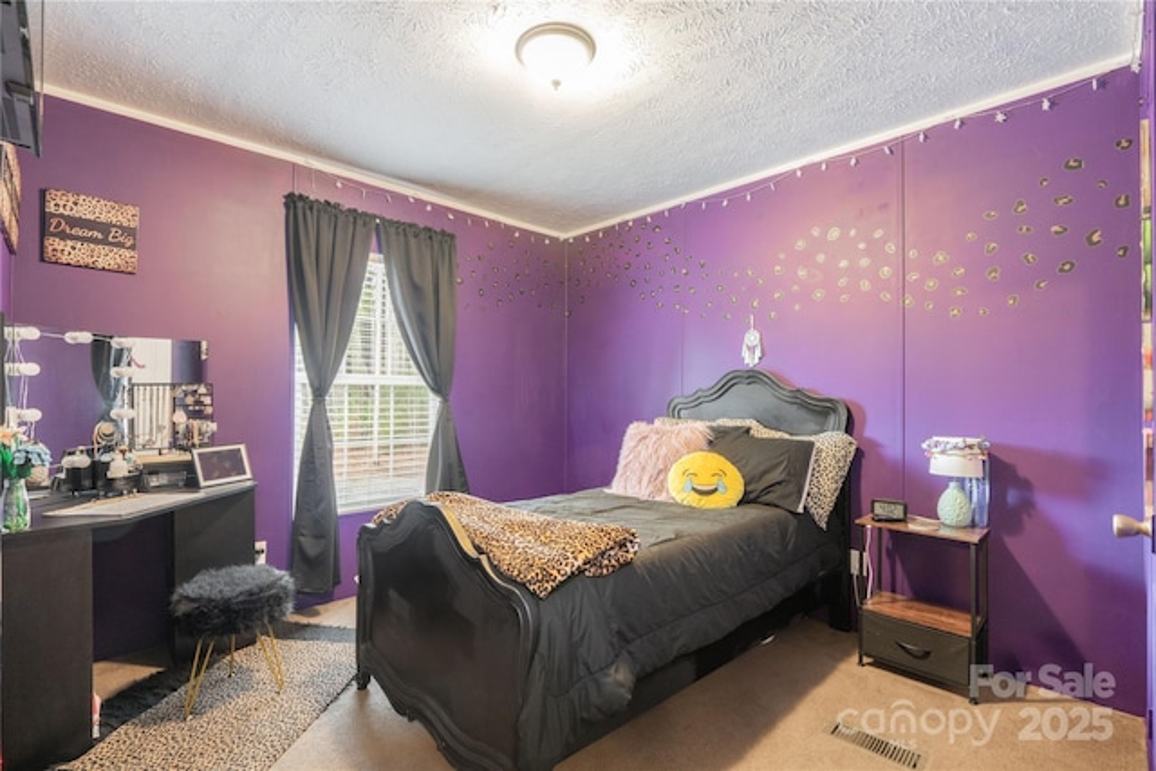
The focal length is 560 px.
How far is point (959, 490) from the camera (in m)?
2.451
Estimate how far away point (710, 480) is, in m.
2.783
